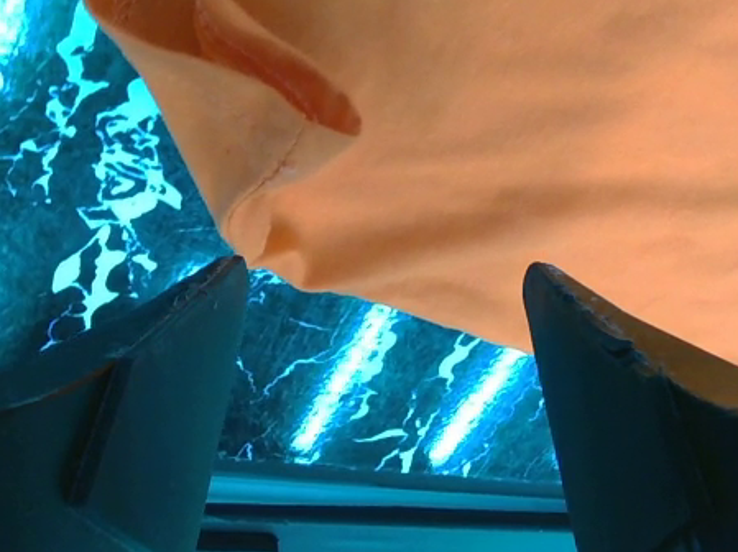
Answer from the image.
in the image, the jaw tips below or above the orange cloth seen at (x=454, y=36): below
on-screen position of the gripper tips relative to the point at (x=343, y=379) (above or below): above
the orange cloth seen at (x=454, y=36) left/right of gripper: right
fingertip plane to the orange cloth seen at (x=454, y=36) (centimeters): 6.4
